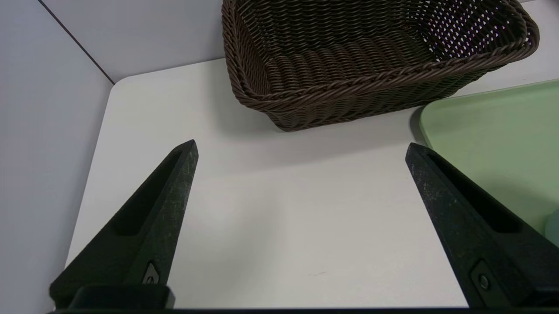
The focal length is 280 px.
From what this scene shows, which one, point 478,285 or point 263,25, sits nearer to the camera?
point 478,285

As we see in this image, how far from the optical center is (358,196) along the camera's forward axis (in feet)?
1.007

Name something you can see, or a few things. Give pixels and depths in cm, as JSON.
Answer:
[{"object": "brown basket", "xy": [371, 56], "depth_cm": 39.3}]

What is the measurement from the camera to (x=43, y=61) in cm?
34.0

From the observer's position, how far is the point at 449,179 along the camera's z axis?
9.8cm

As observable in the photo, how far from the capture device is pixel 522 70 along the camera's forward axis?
1.189 feet

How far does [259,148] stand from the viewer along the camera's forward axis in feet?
1.171

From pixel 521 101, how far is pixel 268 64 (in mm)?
324

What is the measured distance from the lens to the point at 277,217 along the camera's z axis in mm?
307

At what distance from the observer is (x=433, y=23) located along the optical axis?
0.376 m

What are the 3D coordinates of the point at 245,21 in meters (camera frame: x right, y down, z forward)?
(-0.043, -0.178, 0.364)

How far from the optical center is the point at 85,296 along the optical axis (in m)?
0.057

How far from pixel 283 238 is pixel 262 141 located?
5.04 inches

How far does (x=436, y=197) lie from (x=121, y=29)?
0.450 meters

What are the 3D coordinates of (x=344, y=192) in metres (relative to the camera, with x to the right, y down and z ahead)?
(0.072, 0.038, 0.311)

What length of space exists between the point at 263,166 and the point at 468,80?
0.243m

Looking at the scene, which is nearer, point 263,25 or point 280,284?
point 280,284

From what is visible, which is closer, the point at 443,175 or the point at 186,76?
the point at 443,175
